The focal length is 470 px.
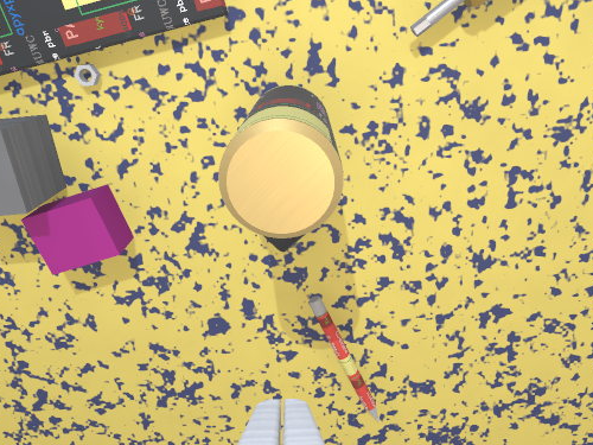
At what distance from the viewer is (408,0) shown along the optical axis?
289 mm

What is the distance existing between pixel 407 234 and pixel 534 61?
14.3 centimetres

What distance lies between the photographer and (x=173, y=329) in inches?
15.13

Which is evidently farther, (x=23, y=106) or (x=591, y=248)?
(x=591, y=248)

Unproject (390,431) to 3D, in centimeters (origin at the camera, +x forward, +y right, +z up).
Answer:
(42.2, 8.3, -18.4)

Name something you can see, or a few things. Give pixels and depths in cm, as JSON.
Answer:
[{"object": "nut", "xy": [82, 77], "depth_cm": 30.8}, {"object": "block", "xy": [78, 229], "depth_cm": 32.0}, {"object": "can", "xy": [282, 165], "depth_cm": 19.3}, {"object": "pen", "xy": [343, 355], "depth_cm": 37.9}]

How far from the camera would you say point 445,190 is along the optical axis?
336 mm

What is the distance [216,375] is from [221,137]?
0.202 m

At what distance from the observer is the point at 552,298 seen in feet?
1.210

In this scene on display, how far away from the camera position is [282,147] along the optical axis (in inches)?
7.49

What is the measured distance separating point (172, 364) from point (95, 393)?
74 millimetres

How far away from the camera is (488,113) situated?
1.034 ft

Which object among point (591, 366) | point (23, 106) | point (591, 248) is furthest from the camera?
point (591, 366)

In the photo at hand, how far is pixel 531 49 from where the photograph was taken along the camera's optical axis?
299 millimetres

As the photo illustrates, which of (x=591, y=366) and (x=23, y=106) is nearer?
(x=23, y=106)

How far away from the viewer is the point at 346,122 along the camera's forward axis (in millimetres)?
319

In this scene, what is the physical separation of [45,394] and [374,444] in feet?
0.944

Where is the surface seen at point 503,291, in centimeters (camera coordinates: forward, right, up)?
(36.7, 16.1, -5.3)
